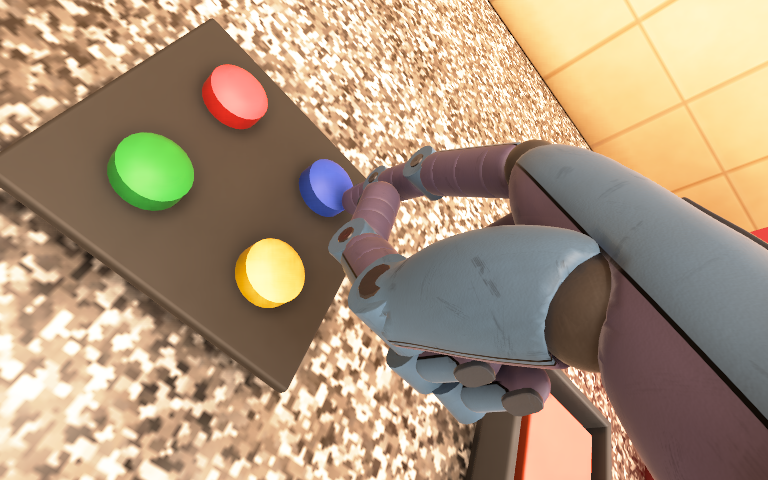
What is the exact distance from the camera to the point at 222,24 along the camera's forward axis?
0.835ft

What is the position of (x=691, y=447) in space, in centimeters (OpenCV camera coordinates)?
(4.0, 2.7, 6.1)

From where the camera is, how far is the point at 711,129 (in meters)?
0.581

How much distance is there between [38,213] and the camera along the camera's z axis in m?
0.154

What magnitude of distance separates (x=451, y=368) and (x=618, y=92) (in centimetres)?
57.6

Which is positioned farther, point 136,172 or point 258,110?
point 258,110

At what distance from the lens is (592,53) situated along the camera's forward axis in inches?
22.25

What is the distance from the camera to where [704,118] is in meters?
0.575

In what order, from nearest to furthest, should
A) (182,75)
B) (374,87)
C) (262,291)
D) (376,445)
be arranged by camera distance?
(262,291) < (182,75) < (376,445) < (374,87)

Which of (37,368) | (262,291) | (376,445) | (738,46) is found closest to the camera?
(37,368)

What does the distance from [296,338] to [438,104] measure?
0.258m

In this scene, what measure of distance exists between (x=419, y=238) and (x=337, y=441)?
0.462 feet

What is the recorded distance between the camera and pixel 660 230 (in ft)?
0.262

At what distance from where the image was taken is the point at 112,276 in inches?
6.87

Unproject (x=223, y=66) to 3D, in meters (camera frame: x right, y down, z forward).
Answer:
(-0.072, -0.078, 0.211)

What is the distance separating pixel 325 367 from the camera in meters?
0.226

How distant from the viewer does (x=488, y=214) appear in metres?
0.387

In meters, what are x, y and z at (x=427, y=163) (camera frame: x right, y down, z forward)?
(0.016, -0.028, 0.173)

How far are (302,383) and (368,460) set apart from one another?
5.1 cm

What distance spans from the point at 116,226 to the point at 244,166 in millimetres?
64

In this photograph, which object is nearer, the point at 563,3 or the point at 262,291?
the point at 262,291

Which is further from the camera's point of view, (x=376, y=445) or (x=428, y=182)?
(x=376, y=445)

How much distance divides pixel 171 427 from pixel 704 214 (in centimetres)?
17.6
